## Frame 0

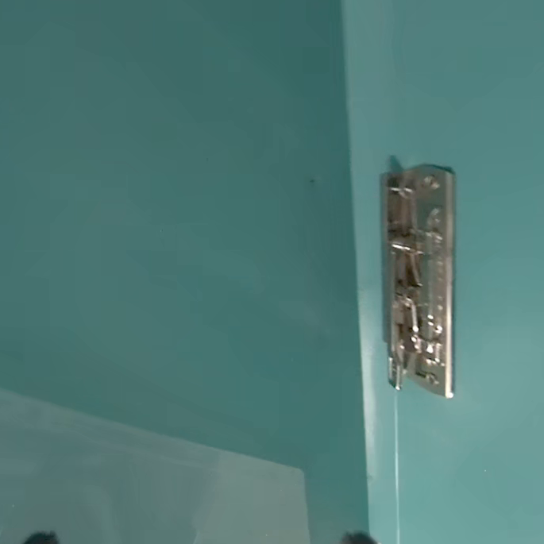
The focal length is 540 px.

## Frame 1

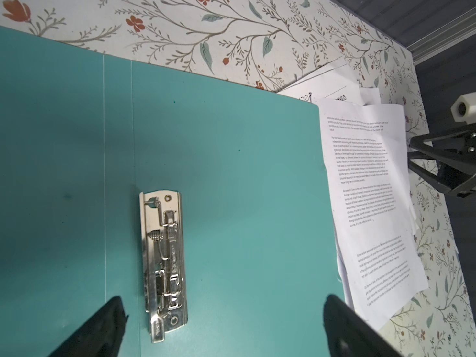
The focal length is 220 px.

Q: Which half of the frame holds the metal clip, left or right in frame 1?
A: left
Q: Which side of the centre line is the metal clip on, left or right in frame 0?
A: right
